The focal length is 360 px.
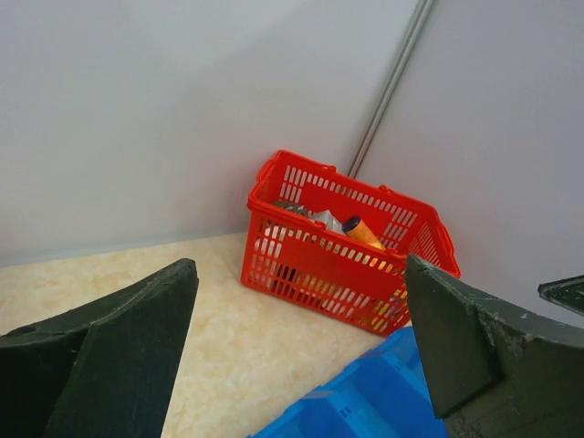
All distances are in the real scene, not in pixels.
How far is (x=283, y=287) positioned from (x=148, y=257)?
31.3cm

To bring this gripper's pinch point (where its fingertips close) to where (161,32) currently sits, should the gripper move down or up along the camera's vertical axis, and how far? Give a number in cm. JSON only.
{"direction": "up", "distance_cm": 34.1}

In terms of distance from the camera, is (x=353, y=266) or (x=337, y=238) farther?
(x=353, y=266)

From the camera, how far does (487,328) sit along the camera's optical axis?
8.2 cm

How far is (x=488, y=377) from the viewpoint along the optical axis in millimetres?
81

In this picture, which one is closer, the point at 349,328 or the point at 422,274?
the point at 422,274

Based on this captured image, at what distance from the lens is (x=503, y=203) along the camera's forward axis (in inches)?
32.38

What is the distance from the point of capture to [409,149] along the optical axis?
99.9 cm

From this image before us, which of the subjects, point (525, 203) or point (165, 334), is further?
point (525, 203)

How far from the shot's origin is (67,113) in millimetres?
596

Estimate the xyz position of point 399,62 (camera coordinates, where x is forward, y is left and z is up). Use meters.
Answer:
(0.970, -0.281, 0.430)

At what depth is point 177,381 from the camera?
1.940 ft

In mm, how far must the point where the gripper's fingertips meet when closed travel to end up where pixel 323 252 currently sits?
572

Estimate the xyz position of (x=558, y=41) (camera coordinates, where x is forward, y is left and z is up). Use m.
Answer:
(0.719, -0.534, 0.363)

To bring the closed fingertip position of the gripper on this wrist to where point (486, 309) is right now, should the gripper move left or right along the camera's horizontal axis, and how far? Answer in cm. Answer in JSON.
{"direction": "right", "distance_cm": 4.6}

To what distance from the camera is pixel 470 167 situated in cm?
87.3

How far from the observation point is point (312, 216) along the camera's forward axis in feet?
3.14

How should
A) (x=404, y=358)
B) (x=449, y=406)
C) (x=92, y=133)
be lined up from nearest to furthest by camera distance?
(x=449, y=406)
(x=92, y=133)
(x=404, y=358)

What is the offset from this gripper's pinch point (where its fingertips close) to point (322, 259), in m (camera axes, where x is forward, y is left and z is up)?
(0.579, -0.052, -0.062)

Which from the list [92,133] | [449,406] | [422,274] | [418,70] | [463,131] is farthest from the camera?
[418,70]

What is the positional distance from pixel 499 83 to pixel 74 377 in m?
0.96

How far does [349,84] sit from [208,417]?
0.82 metres

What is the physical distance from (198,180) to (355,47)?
503 millimetres

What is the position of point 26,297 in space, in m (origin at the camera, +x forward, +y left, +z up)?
(0.629, 0.482, -0.138)

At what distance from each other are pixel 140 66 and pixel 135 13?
0.08 m

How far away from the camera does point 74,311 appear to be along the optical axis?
8.8 cm

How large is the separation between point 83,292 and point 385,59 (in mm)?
909
